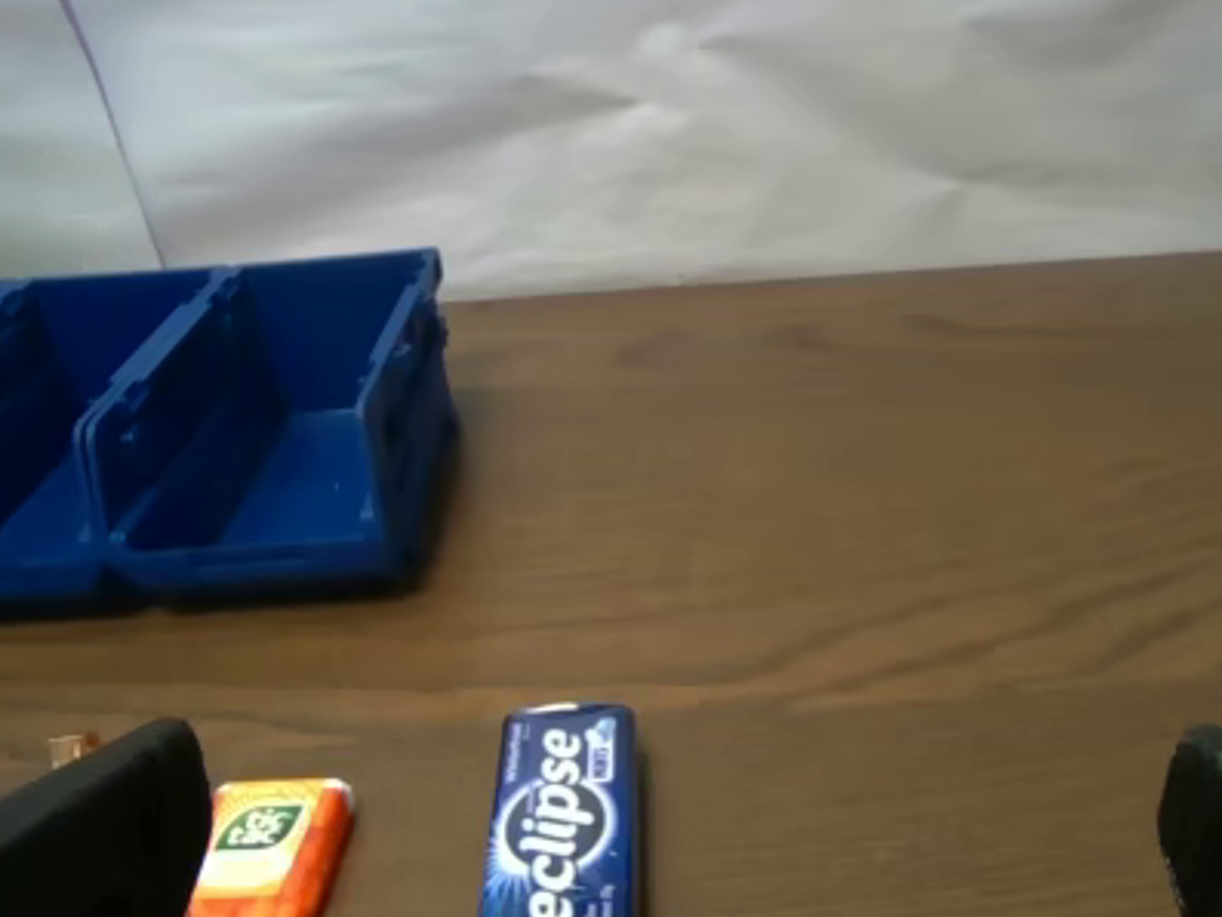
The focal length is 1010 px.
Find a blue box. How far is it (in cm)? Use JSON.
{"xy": [561, 835], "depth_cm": 26.1}
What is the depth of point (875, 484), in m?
0.433
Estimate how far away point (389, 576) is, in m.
0.369
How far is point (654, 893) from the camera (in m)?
0.271
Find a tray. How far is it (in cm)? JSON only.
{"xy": [272, 481], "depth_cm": 45.4}
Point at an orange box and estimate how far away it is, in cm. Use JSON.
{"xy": [272, 853], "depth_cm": 26.8}
